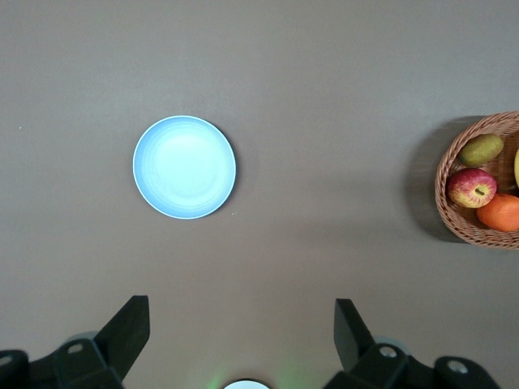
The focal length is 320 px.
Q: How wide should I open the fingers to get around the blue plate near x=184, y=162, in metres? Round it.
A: 0.20m
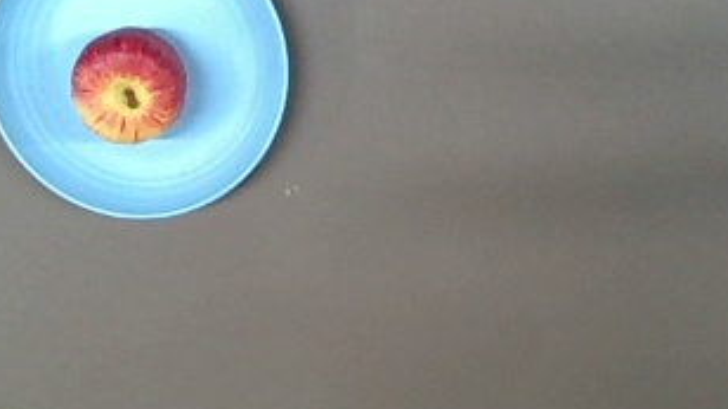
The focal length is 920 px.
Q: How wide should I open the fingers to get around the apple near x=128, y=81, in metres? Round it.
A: 0.07m
